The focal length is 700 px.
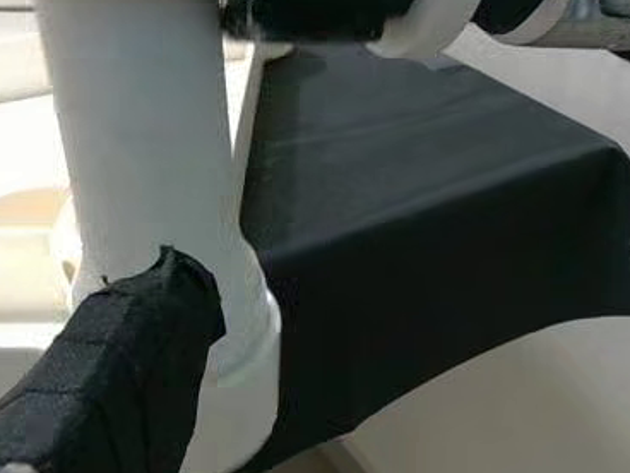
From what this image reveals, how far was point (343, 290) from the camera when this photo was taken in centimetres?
27.9

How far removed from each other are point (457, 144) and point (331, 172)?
73 millimetres

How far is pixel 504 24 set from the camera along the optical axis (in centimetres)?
15.2

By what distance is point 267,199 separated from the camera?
30.0cm

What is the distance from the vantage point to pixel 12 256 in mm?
216

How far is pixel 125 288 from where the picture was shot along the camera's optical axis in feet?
0.295

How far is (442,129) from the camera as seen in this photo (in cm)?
36.6

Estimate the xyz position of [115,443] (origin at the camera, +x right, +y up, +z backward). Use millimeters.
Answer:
(-20, -21, -73)

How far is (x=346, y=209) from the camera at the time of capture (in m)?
0.290

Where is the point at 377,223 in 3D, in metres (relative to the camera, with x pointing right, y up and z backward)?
(0.026, 0.005, -0.284)

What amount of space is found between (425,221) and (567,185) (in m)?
0.089

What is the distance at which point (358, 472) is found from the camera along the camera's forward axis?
34.13 inches

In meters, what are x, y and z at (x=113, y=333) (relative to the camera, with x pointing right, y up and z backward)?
(-0.021, -0.010, -0.078)

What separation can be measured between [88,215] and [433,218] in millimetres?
176

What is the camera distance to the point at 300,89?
0.417m

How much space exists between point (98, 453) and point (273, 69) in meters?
0.406
